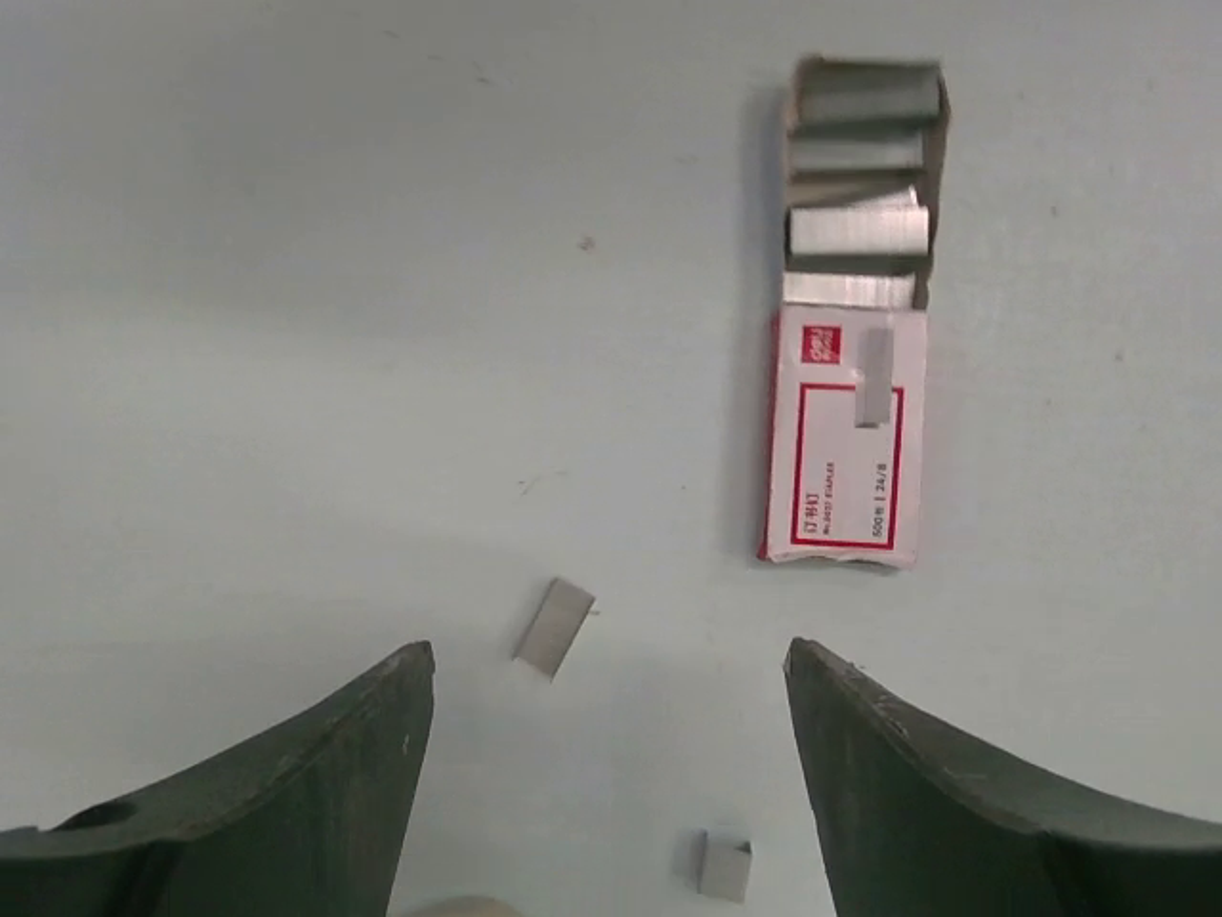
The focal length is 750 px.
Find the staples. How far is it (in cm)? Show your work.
Position in the image: (554, 627)
Edge pixels: (530, 667), (576, 585)
Apparent size = sqrt((576 - 530)^2 + (667 - 585)^2) = 94 px
Actual size ≈ 2.9 cm
Distance = focal length * actual size / apparent size = 750 * 2.9 / 94 = 23.1 cm
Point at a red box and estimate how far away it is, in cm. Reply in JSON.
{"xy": [844, 442], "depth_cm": 18.9}
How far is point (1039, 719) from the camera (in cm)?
6.9
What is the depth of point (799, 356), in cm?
18.8
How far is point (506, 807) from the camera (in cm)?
22.6
